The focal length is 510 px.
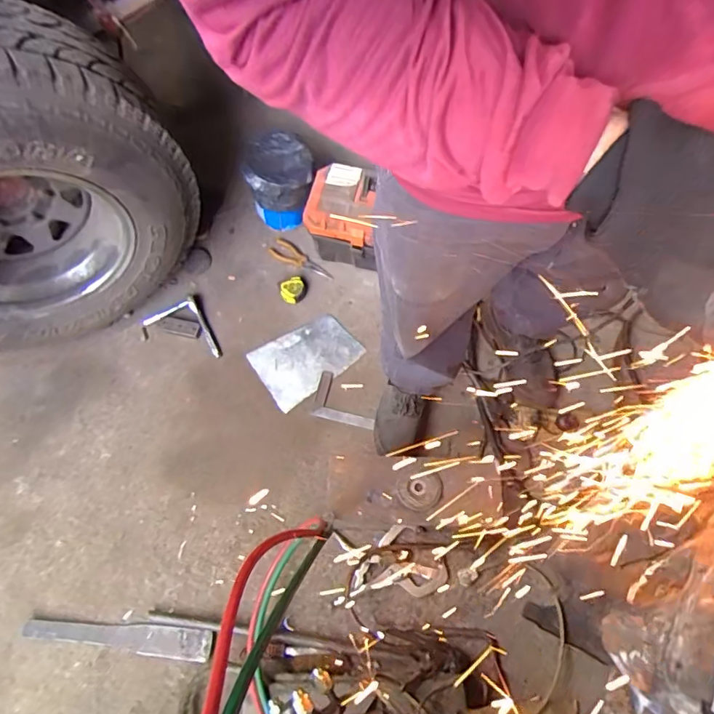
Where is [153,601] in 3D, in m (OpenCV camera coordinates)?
(-0.442, 0.531, 1.101)

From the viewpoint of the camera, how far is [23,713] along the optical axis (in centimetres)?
106.1

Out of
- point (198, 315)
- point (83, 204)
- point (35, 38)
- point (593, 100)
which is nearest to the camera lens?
point (593, 100)

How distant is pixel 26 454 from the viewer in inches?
48.11

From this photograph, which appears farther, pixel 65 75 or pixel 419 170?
pixel 65 75

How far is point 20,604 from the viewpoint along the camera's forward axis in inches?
43.36

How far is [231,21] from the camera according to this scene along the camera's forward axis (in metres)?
0.30

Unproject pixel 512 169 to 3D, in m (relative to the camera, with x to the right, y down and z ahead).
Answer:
(0.083, -0.100, 0.270)

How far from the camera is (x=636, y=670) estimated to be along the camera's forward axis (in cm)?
30.9

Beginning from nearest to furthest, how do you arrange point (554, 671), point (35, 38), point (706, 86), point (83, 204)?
point (706, 86), point (35, 38), point (554, 671), point (83, 204)

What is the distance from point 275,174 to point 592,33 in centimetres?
119.2

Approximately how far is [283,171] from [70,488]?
948mm

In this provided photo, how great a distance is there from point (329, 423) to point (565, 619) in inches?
26.49

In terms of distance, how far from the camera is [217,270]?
145.8cm

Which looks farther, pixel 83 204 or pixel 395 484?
pixel 83 204

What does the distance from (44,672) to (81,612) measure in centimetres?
14.8

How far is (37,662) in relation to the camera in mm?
1094

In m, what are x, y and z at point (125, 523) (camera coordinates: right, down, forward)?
(-0.533, 0.382, 1.169)

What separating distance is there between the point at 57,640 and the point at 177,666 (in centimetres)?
26.2

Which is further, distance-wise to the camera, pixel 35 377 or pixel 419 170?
pixel 35 377

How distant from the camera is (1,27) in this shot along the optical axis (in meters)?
0.85

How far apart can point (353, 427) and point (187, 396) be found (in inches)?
16.80

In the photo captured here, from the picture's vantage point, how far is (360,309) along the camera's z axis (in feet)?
4.52
